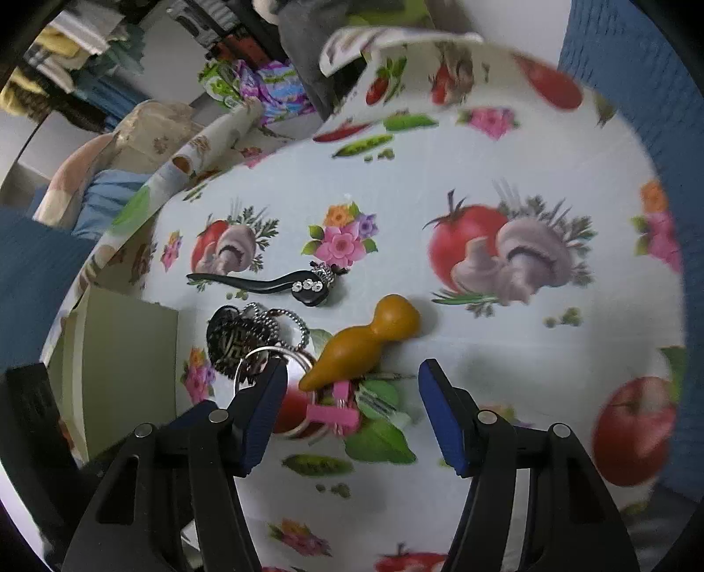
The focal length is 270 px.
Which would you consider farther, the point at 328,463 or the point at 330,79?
the point at 330,79

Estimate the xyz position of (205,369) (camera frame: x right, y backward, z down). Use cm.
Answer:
(-13.0, -21.1, 6.8)

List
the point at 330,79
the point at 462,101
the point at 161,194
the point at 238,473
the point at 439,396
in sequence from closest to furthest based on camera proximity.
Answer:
1. the point at 238,473
2. the point at 439,396
3. the point at 462,101
4. the point at 161,194
5. the point at 330,79

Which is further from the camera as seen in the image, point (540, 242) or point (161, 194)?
point (161, 194)

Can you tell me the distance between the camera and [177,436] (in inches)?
2.53

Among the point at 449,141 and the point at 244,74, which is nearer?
the point at 449,141

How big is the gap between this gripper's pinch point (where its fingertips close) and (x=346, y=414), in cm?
4.0

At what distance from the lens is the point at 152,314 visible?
216 mm

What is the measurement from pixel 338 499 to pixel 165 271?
315mm

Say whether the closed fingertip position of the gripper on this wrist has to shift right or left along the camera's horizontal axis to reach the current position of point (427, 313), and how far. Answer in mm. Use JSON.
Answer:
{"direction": "right", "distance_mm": 47}

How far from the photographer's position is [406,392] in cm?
15.3

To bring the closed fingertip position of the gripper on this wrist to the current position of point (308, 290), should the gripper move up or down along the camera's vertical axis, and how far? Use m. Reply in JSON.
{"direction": "up", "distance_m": 0.038}

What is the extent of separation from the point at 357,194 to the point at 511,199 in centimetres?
11.4

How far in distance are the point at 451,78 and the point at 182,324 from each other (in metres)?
0.409

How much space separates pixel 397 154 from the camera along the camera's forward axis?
0.192m

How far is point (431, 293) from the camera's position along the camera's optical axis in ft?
0.533

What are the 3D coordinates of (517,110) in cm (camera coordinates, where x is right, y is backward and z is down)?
(14.6, -16.0, -15.9)

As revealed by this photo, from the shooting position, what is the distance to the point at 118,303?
0.180 meters

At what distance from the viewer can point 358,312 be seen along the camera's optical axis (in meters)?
0.176

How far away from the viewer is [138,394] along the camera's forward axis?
0.599 feet

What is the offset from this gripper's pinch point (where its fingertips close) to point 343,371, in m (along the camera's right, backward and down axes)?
(-0.005, -0.023, 0.008)

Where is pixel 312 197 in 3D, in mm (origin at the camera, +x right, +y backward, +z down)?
(-31, -212, -79)

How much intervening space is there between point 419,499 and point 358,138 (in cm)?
27.8

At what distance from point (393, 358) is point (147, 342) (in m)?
0.227

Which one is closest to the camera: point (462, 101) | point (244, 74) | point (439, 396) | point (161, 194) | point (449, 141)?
point (439, 396)

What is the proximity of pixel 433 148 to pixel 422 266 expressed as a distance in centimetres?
9.8

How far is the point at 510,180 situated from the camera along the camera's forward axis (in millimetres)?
156
